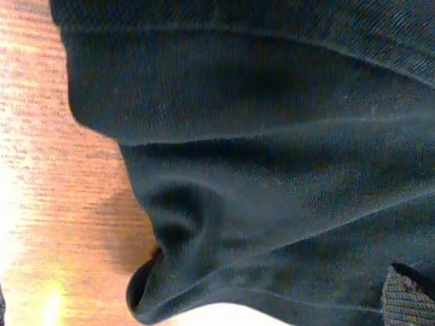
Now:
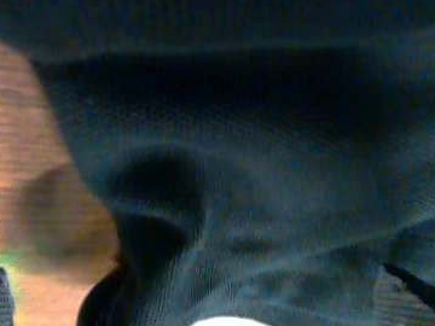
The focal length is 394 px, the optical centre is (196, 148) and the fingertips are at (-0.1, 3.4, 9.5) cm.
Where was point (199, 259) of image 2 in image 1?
[202, 248]
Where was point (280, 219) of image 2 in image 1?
[251, 225]
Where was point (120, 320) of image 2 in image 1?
[154, 281]
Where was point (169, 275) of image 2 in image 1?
[182, 253]
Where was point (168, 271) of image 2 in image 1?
[182, 250]
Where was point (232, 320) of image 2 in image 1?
[232, 308]
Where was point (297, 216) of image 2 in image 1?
[261, 223]
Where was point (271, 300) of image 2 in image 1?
[256, 287]
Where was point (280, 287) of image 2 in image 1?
[261, 278]
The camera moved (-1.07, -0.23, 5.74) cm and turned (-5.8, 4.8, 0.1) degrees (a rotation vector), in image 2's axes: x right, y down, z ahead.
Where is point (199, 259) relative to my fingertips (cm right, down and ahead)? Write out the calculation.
Match in image 1: (202, 248)
Lens distortion: small
With the camera's turn undone = (202, 248) rotated by (5.8, -4.8, -0.1) degrees = (169, 207)
Shift in y = 207 - 259 = -52 px
Pixels from centre = 207 - 148 = 59 px
Depth = (focal length × move down - pixels from centre × move ahead) / shift = (394 × (-0.23) - 59 × 5.74) / (-52) = (-90.62 - 338.66) / (-52) = -429.28 / (-52) = 8.3 cm
Right of the camera = (x - centre x) × depth / focal length = (199 - 196) × 8.3 / 394 = 0.1 cm
Down from the camera = (y - centre y) × depth / focal length = (259 - 148) × 8.3 / 394 = 2.3 cm
Offset = (right, down, depth) - fingertips = (0.1, 2.3, 8.3) - (-0.1, 3.4, 9.5) = (0.2, -1.1, -1.2) cm
If I closed now, would that point be between the fingertips? maybe
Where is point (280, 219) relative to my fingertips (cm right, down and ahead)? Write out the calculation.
Match in image 1: (251, 225)
Lens distortion: small
With the camera's turn undone = (251, 225) rotated by (5.8, -4.8, -0.1) degrees = (217, 184)
Shift in x = 217 - 280 = -63 px
Pixels from centre = 217 - 196 = 21 px
Depth = (focal length × move right - pixels from centre × move ahead) / shift = (394 × (-1.07) - 21 × 5.74) / (-63) = (-421.58 - 120.54) / (-63) = -542.12 / (-63) = 8.6 cm
Right of the camera = (x - centre x) × depth / focal length = (280 - 196) × 8.6 / 394 = 1.8 cm
Down from the camera = (y - centre y) × depth / focal length = (219 - 148) × 8.6 / 394 = 1.5 cm
Offset = (right, down, depth) - fingertips = (1.8, 1.5, 8.6) - (-0.1, 3.4, 9.5) = (1.9, -1.9, -0.9) cm
If I closed now, would that point be between the fingertips? no
